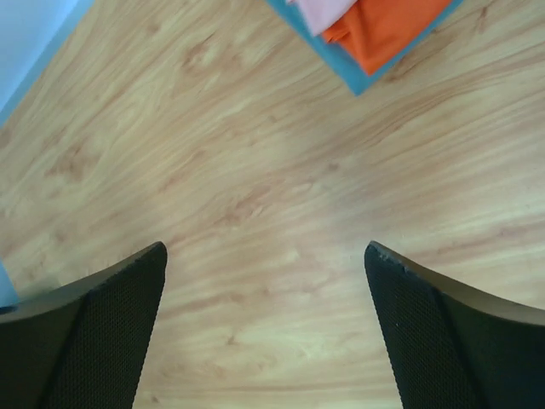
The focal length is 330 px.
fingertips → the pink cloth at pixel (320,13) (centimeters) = 20
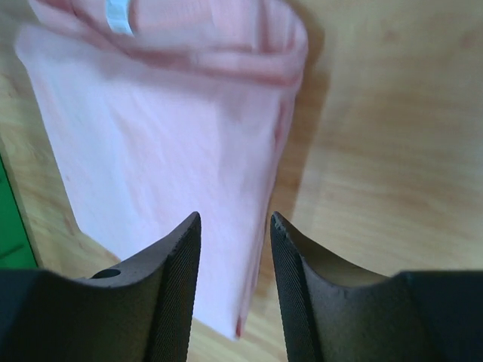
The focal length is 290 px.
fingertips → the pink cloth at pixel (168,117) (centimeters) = 8
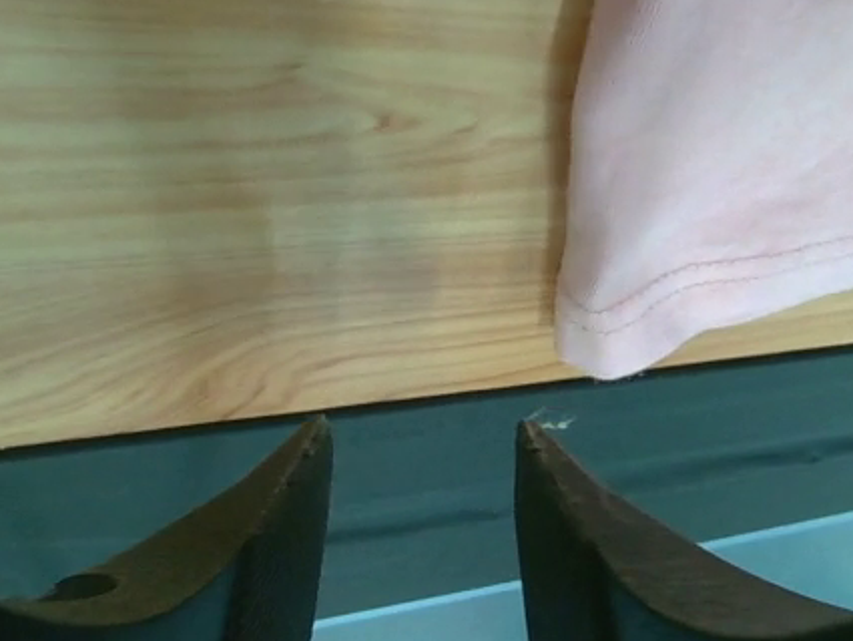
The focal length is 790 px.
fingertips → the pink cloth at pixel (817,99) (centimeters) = 10
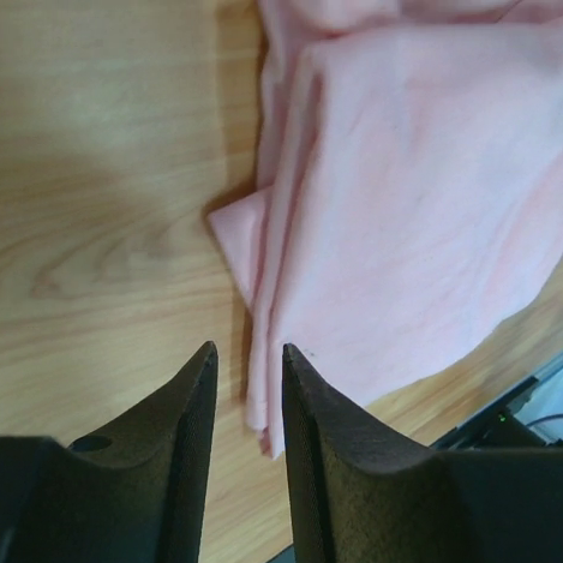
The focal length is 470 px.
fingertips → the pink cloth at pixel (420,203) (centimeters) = 10
